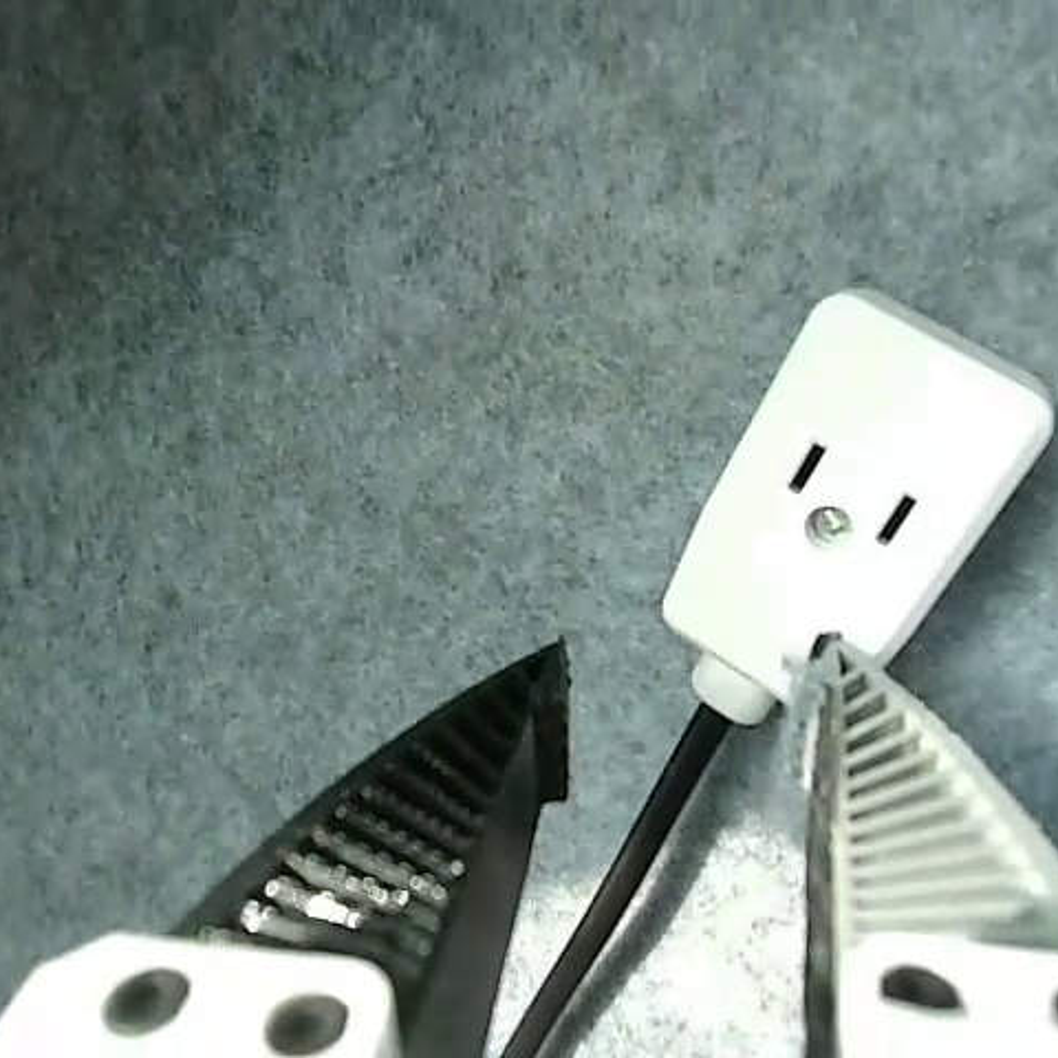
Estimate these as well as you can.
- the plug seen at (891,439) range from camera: 101 millimeters
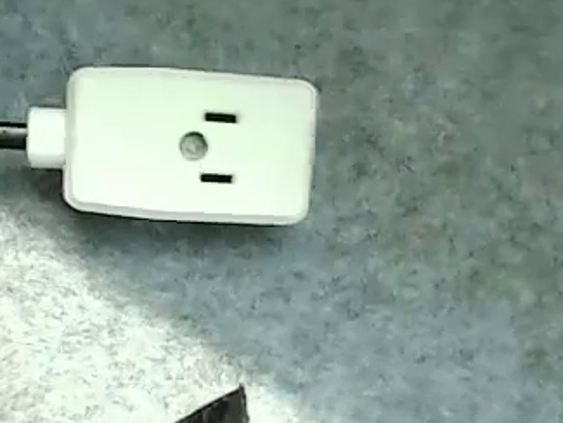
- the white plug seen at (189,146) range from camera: 156 millimeters
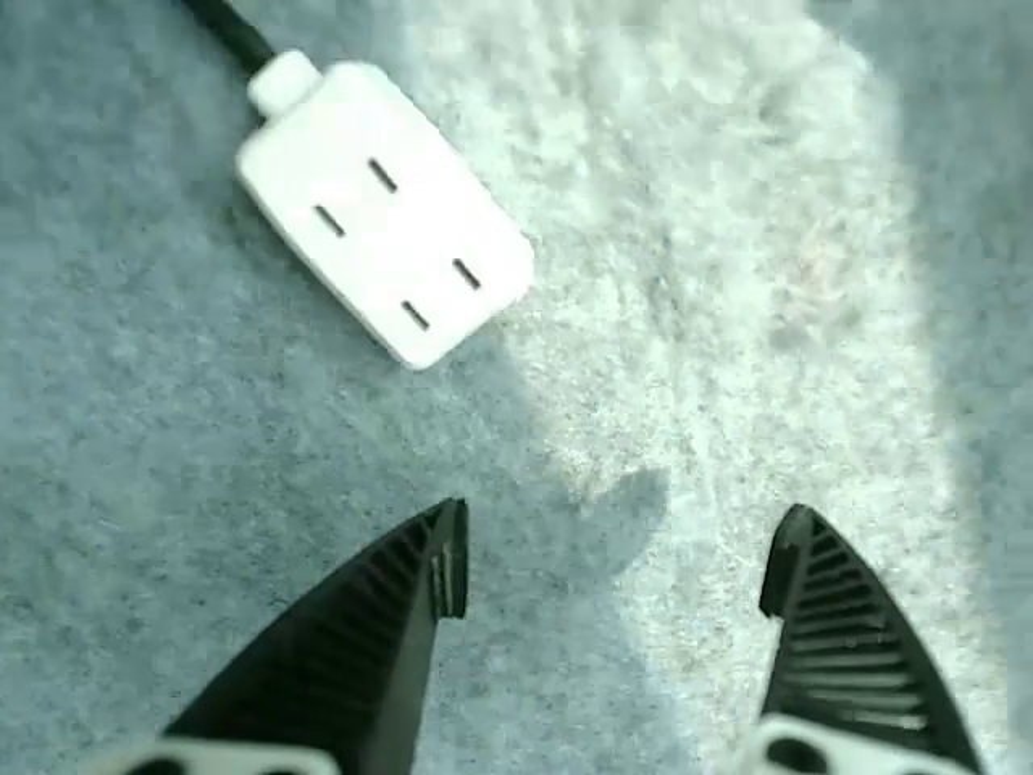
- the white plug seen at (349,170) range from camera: 121 millimeters
